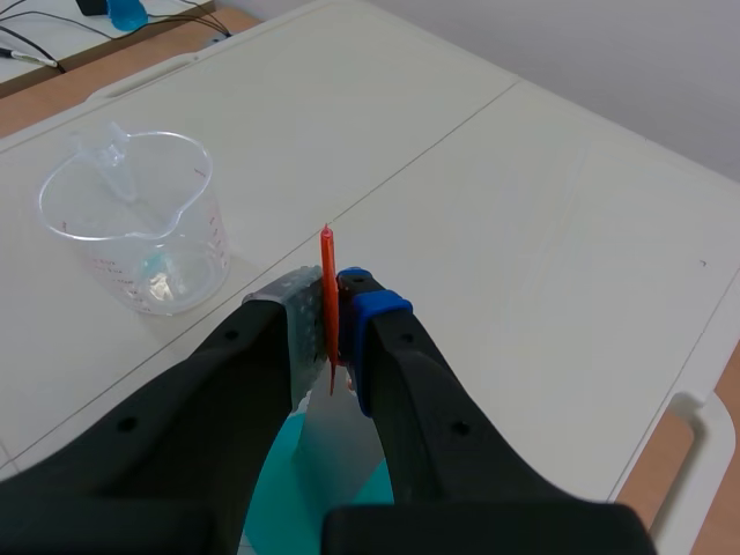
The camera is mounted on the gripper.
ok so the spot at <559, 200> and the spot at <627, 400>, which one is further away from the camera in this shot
spot at <559, 200>
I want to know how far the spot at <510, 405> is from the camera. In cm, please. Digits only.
27.4
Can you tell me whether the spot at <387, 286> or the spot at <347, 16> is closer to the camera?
spot at <387, 286>
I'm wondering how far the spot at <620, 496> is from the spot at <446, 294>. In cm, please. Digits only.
15.5
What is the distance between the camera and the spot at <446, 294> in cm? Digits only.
31.6
